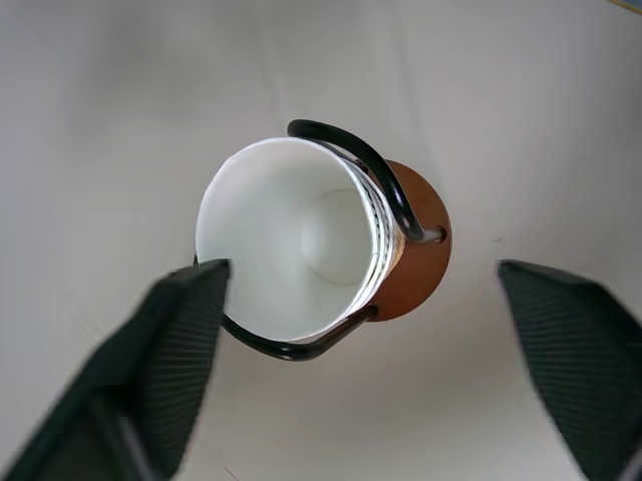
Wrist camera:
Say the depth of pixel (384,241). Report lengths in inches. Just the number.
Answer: 6.3
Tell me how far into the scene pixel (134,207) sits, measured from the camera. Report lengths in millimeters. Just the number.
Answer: 330
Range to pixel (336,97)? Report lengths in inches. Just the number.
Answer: 10.4
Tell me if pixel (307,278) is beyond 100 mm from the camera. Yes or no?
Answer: yes
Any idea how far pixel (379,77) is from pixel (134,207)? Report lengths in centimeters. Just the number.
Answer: 22.2
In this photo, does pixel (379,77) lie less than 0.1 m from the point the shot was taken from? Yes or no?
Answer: no
